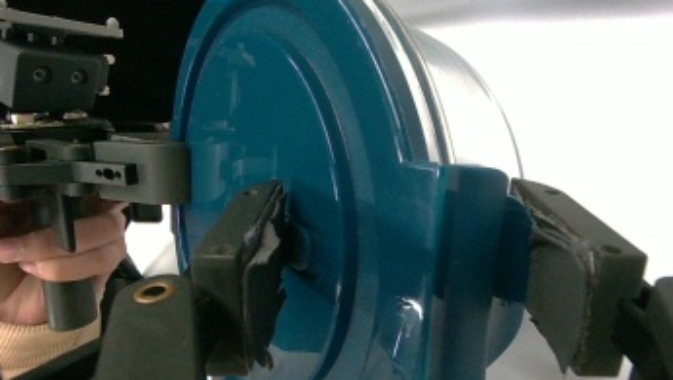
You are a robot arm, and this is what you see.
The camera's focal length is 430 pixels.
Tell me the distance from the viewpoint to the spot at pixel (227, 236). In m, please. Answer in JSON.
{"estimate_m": 0.07}
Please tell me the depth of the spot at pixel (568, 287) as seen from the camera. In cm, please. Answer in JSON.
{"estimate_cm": 7}
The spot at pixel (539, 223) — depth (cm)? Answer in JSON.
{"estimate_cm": 8}
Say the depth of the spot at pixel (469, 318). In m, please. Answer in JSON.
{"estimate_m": 0.07}
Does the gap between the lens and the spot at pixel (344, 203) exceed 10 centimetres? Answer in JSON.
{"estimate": false}
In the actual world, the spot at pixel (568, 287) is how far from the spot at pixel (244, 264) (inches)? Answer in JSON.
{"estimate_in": 2}
